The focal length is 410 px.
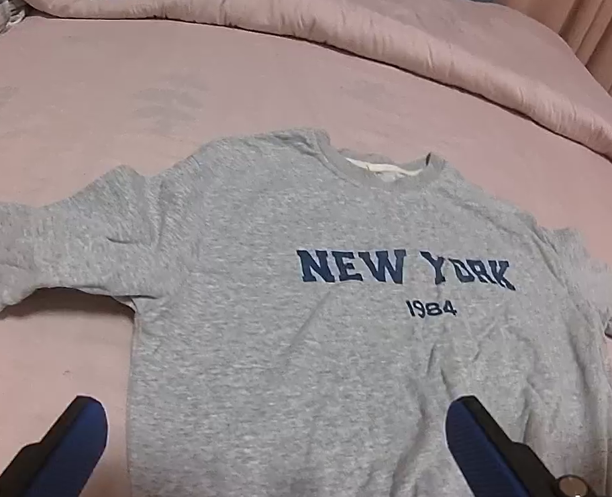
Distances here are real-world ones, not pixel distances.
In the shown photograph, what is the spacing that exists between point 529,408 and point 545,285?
5.98 inches

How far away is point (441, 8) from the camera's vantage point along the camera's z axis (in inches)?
36.63

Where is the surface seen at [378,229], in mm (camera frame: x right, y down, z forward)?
(64, -18, 362)

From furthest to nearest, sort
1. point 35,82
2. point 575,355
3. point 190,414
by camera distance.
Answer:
point 35,82 → point 575,355 → point 190,414

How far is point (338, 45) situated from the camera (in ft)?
2.118

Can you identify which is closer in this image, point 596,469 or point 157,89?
point 596,469

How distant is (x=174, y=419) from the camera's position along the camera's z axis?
0.214 m

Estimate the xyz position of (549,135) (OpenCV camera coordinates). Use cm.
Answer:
(48.3, -23.3, 69.7)

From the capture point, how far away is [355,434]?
0.233 m

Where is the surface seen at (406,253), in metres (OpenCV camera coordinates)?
(0.086, 0.004, 0.348)

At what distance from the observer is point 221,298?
0.914 ft

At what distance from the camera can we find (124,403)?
0.701 ft

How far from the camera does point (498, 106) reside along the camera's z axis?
2.296 ft

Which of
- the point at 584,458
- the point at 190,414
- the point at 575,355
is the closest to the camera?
the point at 190,414

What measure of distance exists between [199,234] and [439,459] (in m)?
0.234

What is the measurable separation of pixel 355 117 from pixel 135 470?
45.5 cm

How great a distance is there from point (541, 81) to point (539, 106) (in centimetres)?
9.2

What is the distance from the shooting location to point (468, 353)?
29.7 centimetres

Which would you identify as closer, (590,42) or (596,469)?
(596,469)

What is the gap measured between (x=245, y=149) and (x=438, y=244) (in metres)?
0.207

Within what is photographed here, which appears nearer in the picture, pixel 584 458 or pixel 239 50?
pixel 584 458

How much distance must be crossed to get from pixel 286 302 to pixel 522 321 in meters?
0.214

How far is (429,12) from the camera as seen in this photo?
861 millimetres
